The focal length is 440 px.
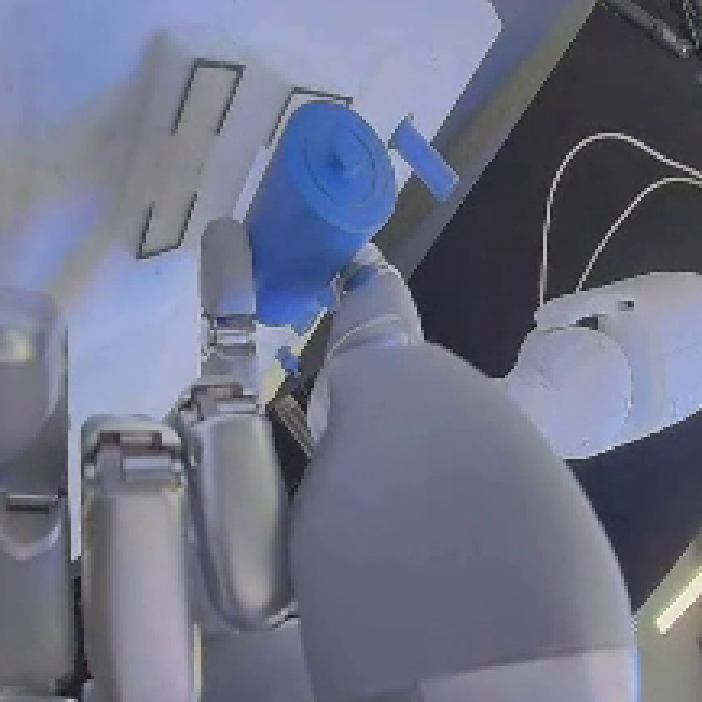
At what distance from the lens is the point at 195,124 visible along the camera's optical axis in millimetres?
112

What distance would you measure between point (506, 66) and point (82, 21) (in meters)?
0.408

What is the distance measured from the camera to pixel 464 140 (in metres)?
0.452

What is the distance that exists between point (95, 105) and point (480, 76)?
1.086 feet

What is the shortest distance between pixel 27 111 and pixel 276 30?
80 mm

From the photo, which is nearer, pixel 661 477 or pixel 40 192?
pixel 40 192

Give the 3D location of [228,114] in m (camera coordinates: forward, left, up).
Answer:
(0.117, 0.035, 0.056)

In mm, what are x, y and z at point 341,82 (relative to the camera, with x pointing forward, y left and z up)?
(173, 3, 92)

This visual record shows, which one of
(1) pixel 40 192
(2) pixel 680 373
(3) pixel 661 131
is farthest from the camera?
(3) pixel 661 131

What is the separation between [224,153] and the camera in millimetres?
128

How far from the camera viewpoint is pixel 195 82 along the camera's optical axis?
10.2 centimetres

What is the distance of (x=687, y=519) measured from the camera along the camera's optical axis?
916mm

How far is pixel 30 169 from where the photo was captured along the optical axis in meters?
0.083

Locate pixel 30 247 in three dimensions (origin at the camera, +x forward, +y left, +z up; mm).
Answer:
(97, 86, 23)

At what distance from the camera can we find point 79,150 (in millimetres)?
93

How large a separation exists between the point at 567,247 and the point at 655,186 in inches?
6.84

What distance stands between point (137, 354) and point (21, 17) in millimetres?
139

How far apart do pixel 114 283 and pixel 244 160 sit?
5.8 centimetres

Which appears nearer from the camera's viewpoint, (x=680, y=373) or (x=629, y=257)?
(x=680, y=373)

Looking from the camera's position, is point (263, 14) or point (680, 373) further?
point (680, 373)

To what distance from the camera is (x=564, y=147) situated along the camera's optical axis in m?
0.672

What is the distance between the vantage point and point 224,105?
11.4 cm

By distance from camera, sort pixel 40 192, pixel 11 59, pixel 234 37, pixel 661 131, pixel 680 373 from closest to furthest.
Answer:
pixel 11 59, pixel 40 192, pixel 234 37, pixel 680 373, pixel 661 131
